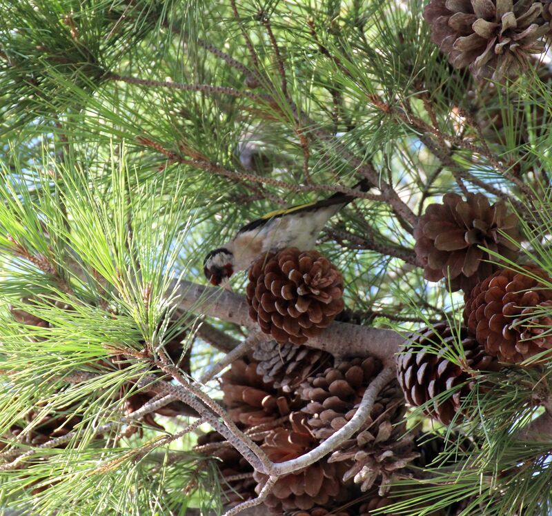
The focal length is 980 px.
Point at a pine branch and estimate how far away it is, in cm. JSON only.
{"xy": [325, 341], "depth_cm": 65.5}
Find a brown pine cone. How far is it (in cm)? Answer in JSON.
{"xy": [464, 239], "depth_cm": 59.9}
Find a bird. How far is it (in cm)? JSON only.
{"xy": [274, 234], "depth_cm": 71.4}
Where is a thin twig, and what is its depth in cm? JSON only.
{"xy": [188, 87], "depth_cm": 62.5}
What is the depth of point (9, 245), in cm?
53.1
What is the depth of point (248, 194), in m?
0.734
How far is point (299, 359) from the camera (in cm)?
66.1
